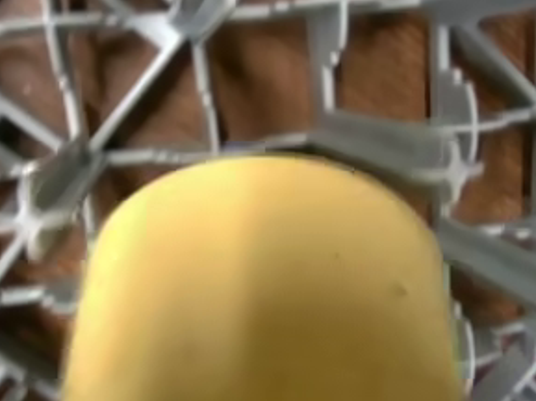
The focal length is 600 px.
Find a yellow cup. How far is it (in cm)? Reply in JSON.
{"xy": [256, 368], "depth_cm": 7.8}
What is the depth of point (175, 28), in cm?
16.4
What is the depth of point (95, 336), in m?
0.09
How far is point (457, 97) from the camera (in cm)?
17.5
